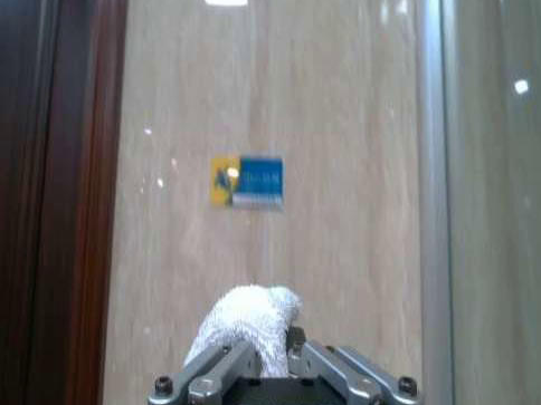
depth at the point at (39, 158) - 70.0 centimeters
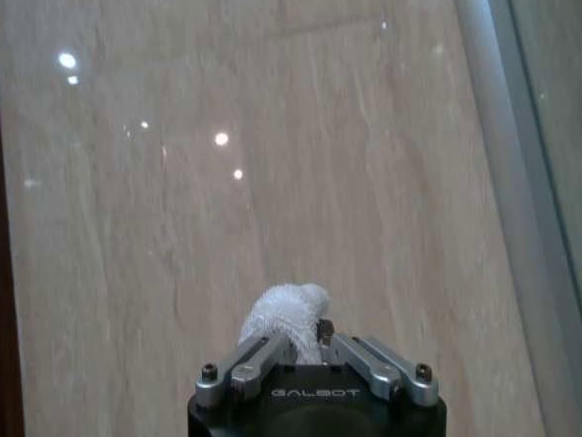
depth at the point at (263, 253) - 32.4 centimeters
